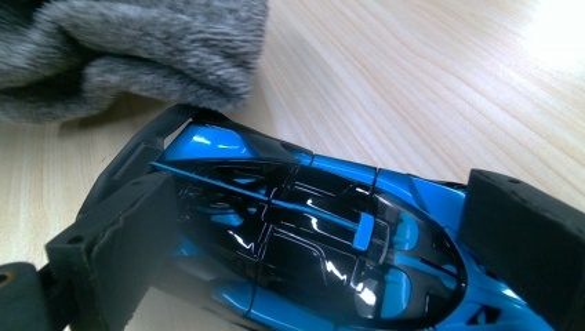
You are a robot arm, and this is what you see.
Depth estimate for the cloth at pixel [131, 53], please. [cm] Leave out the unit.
11.7
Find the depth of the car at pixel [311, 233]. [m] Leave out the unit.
0.084
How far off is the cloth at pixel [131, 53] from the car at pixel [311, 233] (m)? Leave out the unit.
0.099
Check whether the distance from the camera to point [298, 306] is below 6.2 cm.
no
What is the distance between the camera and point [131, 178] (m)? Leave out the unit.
0.099
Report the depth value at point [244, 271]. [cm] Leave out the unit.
8.4
